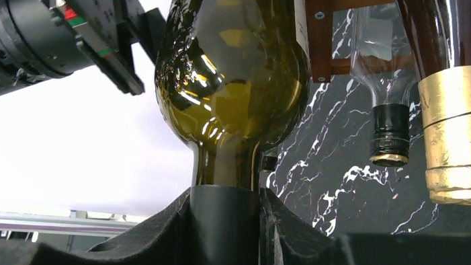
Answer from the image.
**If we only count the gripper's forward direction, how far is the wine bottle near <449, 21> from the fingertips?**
55 millimetres ahead.

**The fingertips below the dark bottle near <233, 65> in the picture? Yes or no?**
Yes.

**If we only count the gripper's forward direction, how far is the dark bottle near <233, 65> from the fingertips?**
16 millimetres ahead.

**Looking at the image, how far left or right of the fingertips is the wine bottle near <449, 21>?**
About 107 millimetres to the right, I think.

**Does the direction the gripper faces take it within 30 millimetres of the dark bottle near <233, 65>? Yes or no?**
no

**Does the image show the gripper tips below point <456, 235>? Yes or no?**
No.

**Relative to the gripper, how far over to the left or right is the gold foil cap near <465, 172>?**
106 millimetres to the right or so.

